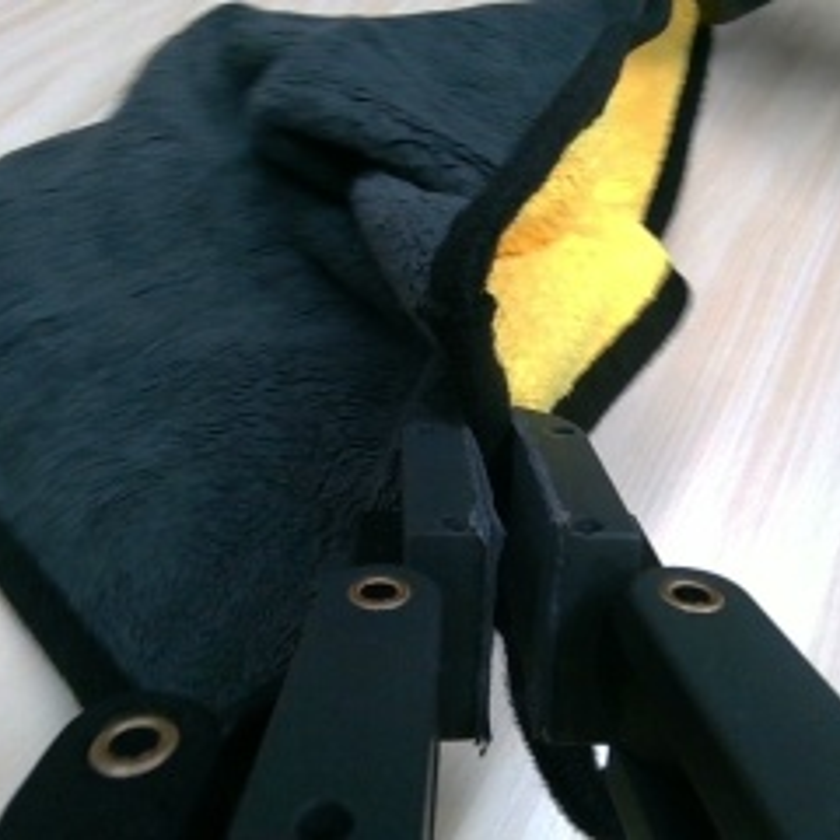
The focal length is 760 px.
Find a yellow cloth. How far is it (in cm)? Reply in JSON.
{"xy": [582, 267], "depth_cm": 21.6}
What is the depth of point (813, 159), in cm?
28.5
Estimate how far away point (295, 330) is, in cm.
19.8
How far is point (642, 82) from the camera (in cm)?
27.9
